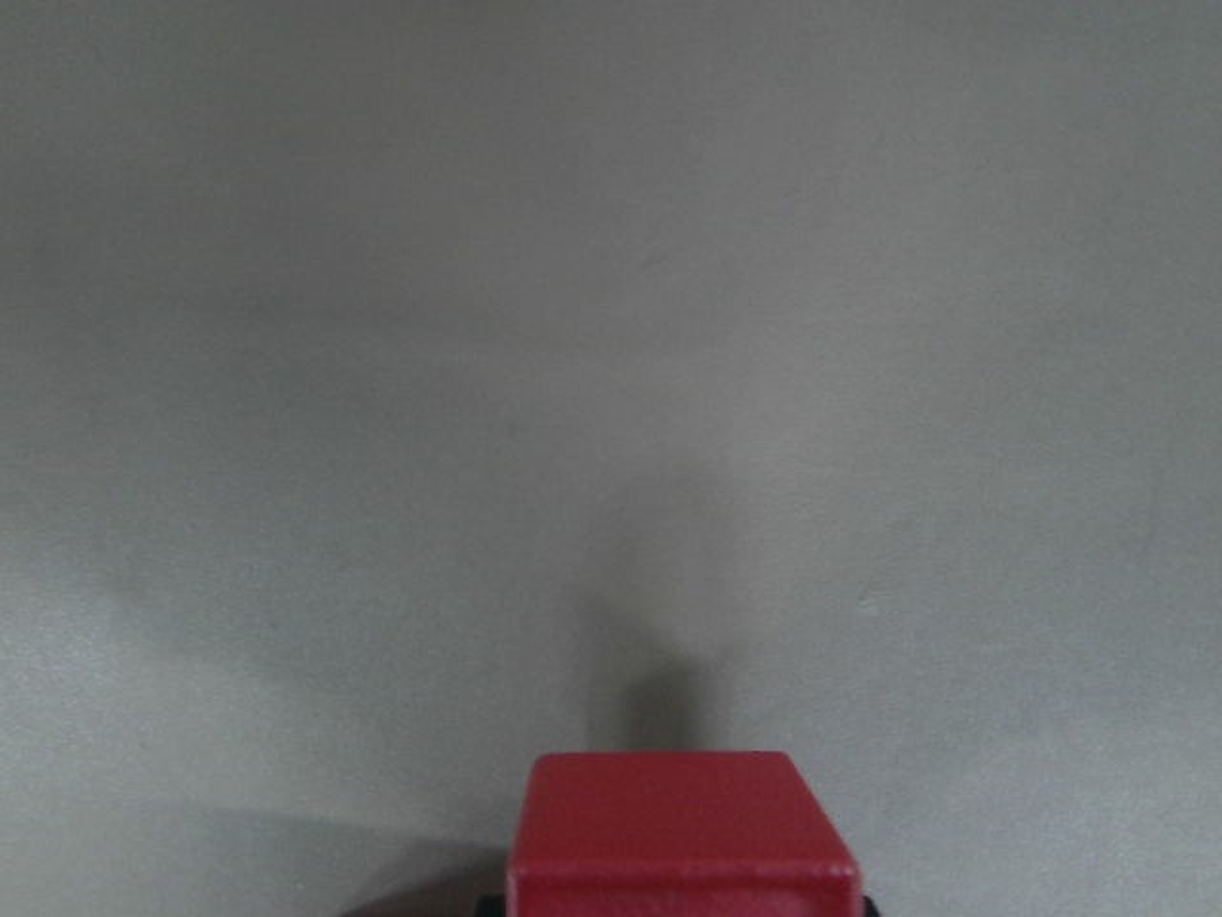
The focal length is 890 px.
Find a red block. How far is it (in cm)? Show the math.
Position in the image: (625, 831)
Edges: (518, 834), (837, 834)
Span in pixels = 837 - 518 = 319 px
Physical span ~ 5.0 cm
Distance from the camera = focal length * physical span / span in pixels = 890 * 5.0 / 319 = 13.9 cm
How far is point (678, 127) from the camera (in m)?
0.186
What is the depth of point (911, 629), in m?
0.191
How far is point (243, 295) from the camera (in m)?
0.190
